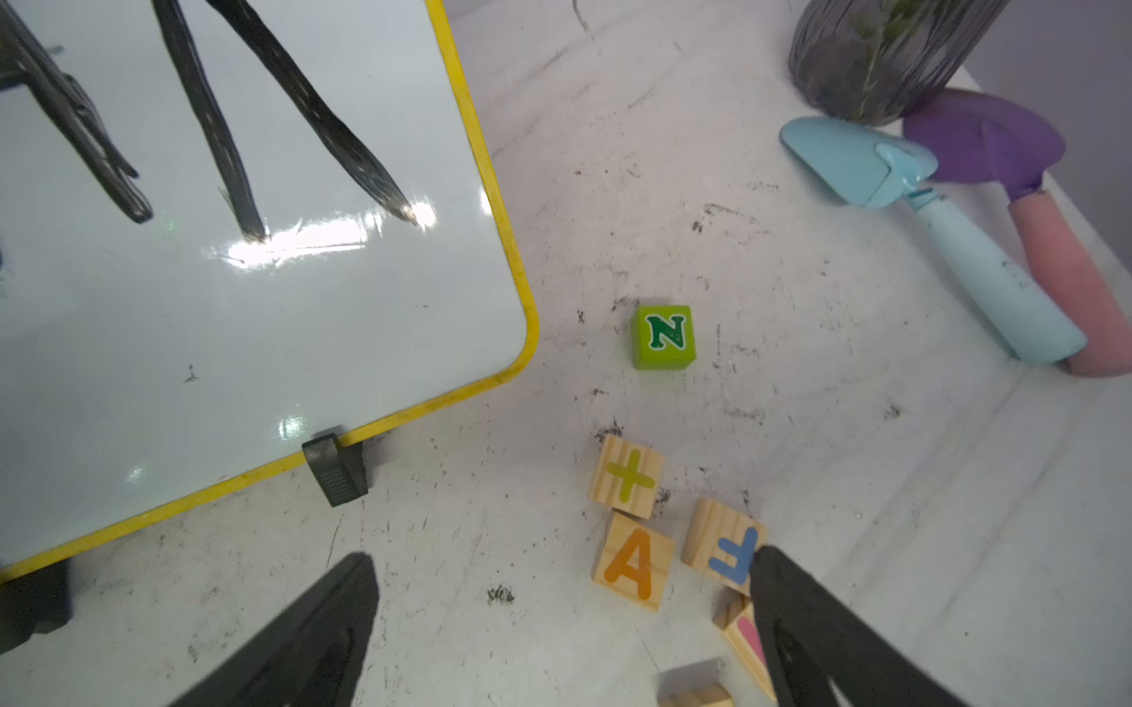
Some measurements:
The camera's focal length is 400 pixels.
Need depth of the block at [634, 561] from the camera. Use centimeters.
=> about 17.9 cm
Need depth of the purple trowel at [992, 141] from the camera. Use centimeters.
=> about 25.1 cm
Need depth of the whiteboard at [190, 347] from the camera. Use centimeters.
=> about 15.5 cm
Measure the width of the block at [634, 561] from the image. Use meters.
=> about 0.031 m
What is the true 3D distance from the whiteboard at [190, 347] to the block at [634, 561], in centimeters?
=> about 20.2 cm
